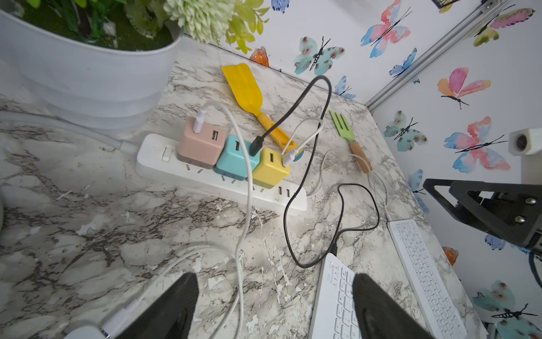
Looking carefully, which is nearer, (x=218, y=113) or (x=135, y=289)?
(x=135, y=289)

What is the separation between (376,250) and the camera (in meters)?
0.382

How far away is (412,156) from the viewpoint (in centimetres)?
69.4

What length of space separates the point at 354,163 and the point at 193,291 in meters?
0.477

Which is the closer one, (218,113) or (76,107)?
(76,107)

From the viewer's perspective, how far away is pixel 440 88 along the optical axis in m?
0.629

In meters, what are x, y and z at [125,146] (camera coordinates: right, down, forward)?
(-0.161, -0.026, 0.206)

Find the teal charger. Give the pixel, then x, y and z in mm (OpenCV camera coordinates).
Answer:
(235, 158), at (-41, -14, 207)

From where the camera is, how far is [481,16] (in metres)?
0.539

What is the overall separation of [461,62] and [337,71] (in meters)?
0.386

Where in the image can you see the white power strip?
(205,179)

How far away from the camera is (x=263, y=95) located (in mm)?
402

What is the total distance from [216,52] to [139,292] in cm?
38.7

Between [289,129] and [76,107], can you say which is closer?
[76,107]

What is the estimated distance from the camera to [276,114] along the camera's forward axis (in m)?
0.399

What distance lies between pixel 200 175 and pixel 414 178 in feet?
2.487

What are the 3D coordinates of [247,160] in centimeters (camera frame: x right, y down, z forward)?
(-2.6, -1.1, 19.3)

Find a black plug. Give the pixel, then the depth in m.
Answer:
(334, 249), 0.313 m

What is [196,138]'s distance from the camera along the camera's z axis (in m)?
0.186

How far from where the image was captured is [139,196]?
201mm
